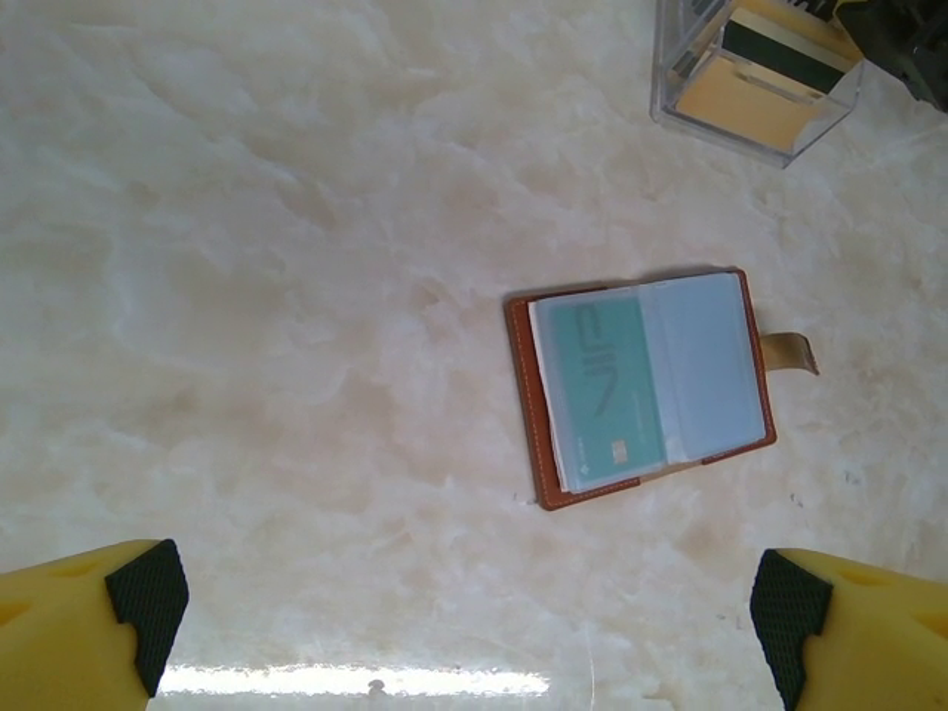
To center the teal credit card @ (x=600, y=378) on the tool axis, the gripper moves 0.065 m to the right and 0.063 m down.
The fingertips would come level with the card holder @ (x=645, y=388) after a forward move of 0.192 m.
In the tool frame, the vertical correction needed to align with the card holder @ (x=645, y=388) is 0.072 m down.
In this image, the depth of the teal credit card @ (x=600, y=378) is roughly 0.289 m.
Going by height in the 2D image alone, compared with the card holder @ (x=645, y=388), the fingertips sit lower.
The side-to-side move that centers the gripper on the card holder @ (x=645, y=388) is 0.090 m to the right.
